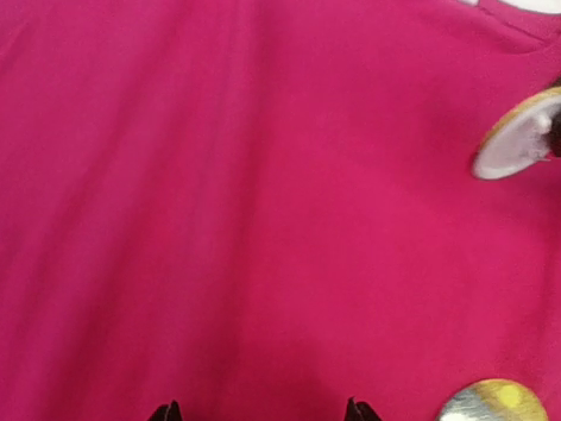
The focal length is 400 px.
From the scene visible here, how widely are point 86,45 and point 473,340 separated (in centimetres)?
20.6

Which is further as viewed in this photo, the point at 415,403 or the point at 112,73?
the point at 112,73

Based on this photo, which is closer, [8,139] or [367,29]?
[8,139]

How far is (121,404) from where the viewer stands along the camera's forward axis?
0.355ft

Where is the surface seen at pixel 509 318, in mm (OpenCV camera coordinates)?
(81, 37, 123)

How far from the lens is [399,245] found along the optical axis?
0.132 meters

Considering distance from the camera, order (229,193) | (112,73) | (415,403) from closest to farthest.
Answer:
(415,403) → (229,193) → (112,73)

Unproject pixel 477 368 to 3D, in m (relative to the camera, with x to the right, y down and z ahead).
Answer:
(0.066, 0.052, 0.116)

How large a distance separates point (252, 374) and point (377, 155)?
0.290 feet

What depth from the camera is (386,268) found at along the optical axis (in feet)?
0.422

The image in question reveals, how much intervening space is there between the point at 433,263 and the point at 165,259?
0.090 meters

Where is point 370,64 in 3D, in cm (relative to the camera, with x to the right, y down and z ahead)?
(3.9, -6.3, 16.4)

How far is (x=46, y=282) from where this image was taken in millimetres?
123

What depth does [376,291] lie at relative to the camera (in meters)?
0.126

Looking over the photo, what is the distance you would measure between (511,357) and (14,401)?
0.172 meters

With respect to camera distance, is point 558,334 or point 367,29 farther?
point 367,29

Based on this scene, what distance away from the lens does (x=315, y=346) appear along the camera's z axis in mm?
119

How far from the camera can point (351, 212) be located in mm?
136

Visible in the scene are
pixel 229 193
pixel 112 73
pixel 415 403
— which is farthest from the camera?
pixel 112 73

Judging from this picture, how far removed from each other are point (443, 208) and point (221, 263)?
81 millimetres

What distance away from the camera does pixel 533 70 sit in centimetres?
17.0

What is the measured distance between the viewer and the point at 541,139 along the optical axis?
0.351 ft

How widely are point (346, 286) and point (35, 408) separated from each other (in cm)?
11.3
